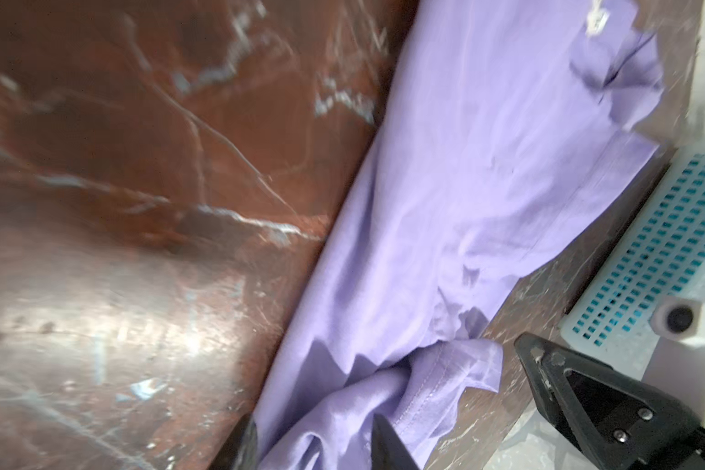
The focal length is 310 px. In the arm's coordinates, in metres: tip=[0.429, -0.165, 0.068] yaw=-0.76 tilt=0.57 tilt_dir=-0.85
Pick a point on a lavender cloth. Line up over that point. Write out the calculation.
Lavender cloth: pixel (501, 157)
Where the gripper would land: (241, 324)
Offset right in the picture ≈ 0.151 m
Offset up in the picture ≈ 0.053 m
Picture right, in the arm's axes = (cos(yaw), sin(yaw)) = (cos(-0.76), sin(-0.76)) = (0.725, -0.689)
Picture up, in the arm's axes = (-sin(yaw), cos(yaw)) = (0.689, 0.725)
Move = offset right * picture right + offset up * picture up = 0.151 * (0.725, -0.689) + 0.053 * (0.689, 0.725) = (0.146, -0.066) m
Target = tip + move = (0.429, -0.165) + (0.146, -0.066) = (0.575, -0.231) m
Distance to move = sqrt(0.146^2 + (-0.066)^2) = 0.160 m
Lined up before moving (within 0.02 m)? 0.160 >= 0.02, so no
